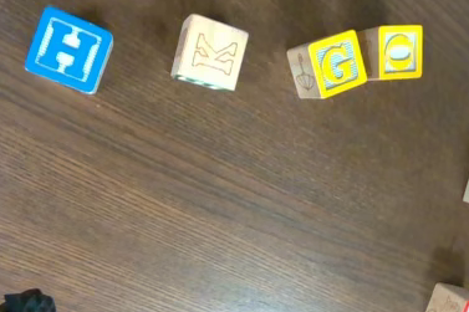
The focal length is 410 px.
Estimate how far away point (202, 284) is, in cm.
25.2
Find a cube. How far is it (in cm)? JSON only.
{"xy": [72, 44], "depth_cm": 18.1}
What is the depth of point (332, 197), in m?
0.271
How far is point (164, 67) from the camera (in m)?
0.223
